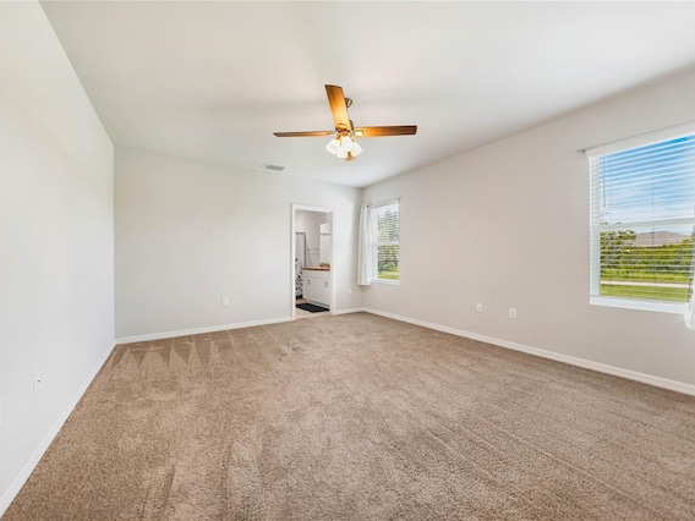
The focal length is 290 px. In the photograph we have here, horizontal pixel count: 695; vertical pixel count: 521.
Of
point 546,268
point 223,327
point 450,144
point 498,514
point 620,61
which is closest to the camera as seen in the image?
point 498,514

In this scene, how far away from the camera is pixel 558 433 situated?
5.86ft

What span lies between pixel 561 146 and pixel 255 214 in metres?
4.26

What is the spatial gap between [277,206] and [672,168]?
4.81 meters

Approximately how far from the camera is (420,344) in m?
3.71

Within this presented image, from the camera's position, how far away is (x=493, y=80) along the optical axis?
7.71ft

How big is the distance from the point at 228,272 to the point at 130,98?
254 centimetres

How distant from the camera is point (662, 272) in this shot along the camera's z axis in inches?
94.5

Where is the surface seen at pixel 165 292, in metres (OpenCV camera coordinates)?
(-2.53, 0.46, 4.19)

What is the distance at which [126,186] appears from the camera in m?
3.96

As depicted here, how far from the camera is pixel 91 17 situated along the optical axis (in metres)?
1.84

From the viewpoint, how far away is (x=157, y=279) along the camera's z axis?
13.6ft

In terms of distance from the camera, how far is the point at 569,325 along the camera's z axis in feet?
9.59

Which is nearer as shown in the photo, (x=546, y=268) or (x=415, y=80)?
(x=415, y=80)

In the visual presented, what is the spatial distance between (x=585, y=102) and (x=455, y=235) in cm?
201

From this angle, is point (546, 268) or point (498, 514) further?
point (546, 268)

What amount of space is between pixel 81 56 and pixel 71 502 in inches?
109

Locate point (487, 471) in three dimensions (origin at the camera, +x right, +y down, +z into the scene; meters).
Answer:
(0.74, 1.10, 1.48)

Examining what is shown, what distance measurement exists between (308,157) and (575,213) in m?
3.34

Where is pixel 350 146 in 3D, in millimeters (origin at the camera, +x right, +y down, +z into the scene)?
(36, -977, 2476)

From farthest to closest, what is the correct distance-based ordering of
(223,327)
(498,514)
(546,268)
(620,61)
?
(223,327) → (546,268) → (620,61) → (498,514)

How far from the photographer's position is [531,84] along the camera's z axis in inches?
94.7

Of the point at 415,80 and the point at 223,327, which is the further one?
the point at 223,327
